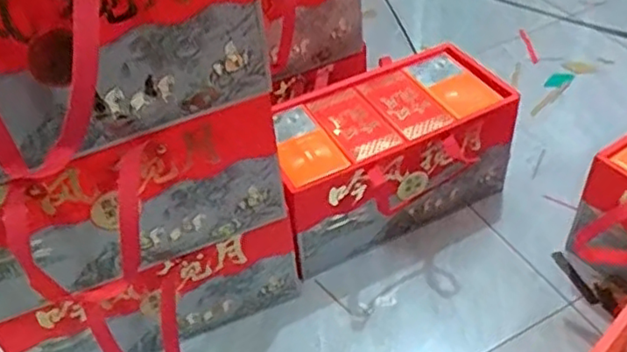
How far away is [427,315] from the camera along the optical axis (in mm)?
977

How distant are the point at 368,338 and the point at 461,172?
308 mm

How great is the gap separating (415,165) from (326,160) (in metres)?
0.150

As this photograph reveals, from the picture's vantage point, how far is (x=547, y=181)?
1.191 meters

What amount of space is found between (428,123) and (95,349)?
1.955 ft

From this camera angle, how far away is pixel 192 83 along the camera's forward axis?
2.205ft

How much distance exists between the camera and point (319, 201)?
0.933m

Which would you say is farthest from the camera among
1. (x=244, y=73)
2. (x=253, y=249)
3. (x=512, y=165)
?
(x=512, y=165)

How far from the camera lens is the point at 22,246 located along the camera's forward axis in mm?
700

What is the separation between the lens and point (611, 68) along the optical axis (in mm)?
1421

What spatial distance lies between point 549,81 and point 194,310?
3.120 ft

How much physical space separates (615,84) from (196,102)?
1.049 metres

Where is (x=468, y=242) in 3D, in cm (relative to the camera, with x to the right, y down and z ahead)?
(26.3, 11.2, 107.4)

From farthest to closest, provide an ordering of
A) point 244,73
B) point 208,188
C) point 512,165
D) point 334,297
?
point 512,165, point 334,297, point 208,188, point 244,73

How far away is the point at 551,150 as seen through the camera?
1235 millimetres

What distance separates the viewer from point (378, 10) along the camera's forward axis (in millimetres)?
1647

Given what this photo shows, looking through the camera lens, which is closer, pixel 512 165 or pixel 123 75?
pixel 123 75

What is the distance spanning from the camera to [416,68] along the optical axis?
3.650ft

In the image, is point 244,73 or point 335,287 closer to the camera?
point 244,73

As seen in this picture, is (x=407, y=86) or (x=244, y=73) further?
(x=407, y=86)

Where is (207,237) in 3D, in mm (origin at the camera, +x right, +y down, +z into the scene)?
(-137, 80, 818)

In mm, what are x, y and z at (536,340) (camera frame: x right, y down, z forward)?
(322, 237, 912)

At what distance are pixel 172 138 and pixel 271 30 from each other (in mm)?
365
